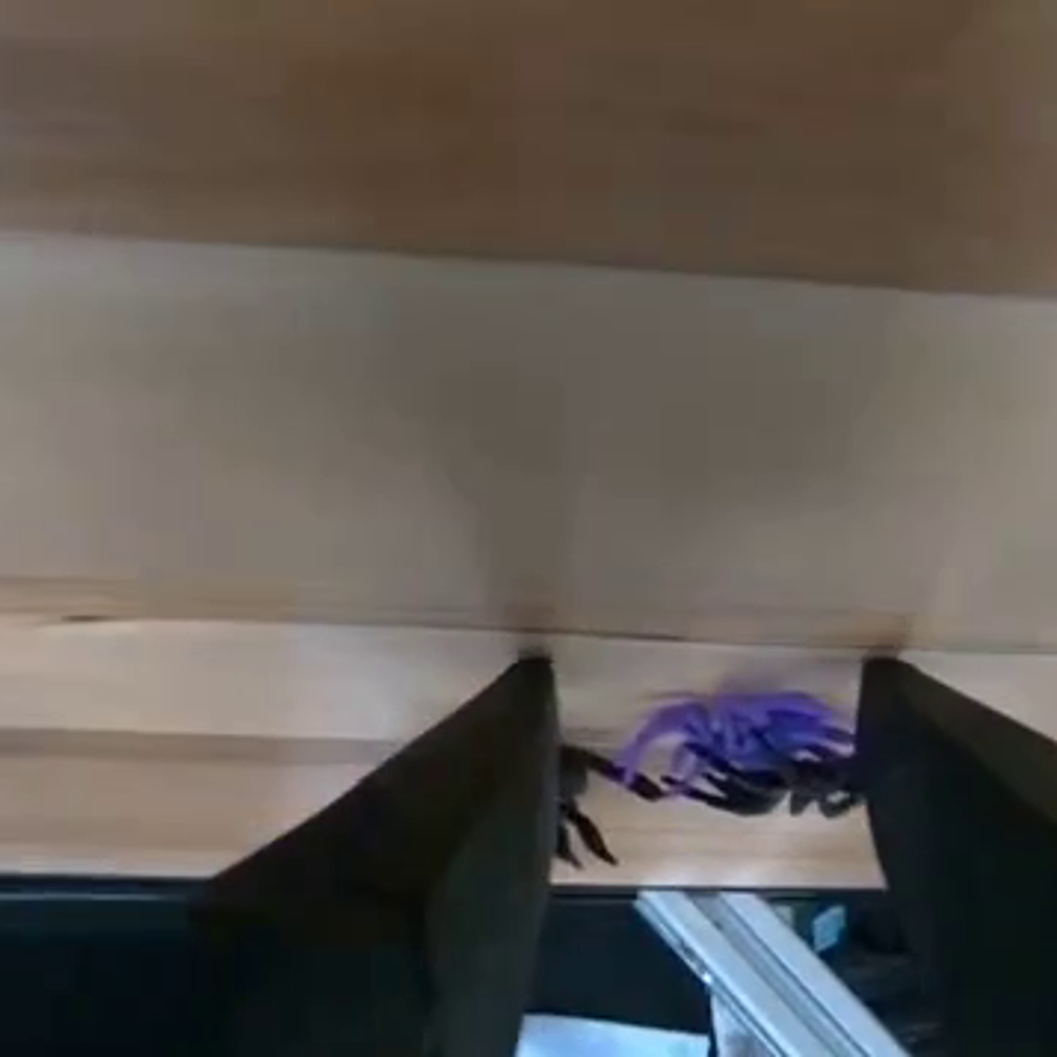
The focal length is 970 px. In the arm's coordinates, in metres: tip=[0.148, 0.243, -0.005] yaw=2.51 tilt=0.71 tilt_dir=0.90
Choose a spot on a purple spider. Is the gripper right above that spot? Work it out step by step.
Purple spider: pixel (738, 750)
Where the gripper would land: (724, 684)
Gap right in the image ≈ 0.003 m
Gap up in the image ≈ -0.015 m
Image right, in the arm's axes = (cos(yaw), sin(yaw)) = (cos(2.51), sin(2.51)) = (-0.807, 0.590)
Image up, in the arm's axes = (-sin(yaw), cos(yaw)) = (-0.590, -0.807)
Move = gap right * image right + gap up * image up = 0.003 * (-0.807, 0.590) + (-0.015) * (-0.590, -0.807) = (0.006, 0.014) m
New position = tip + move = (0.148, 0.243) + (0.006, 0.014) = (0.154, 0.257) m
Length of the move = sqrt(0.006^2 + 0.014^2) = 0.015 m
Lined up (within 0.02 m)? 0.015 < 0.02, so yes
